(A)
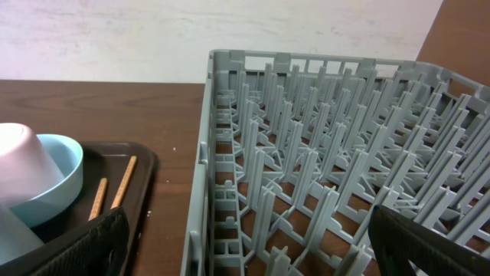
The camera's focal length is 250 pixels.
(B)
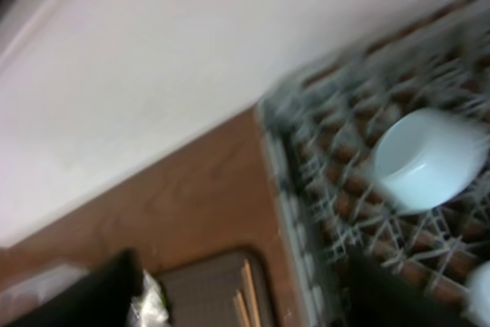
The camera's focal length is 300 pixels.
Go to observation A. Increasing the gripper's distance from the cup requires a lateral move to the right.
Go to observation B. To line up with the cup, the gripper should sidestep right.
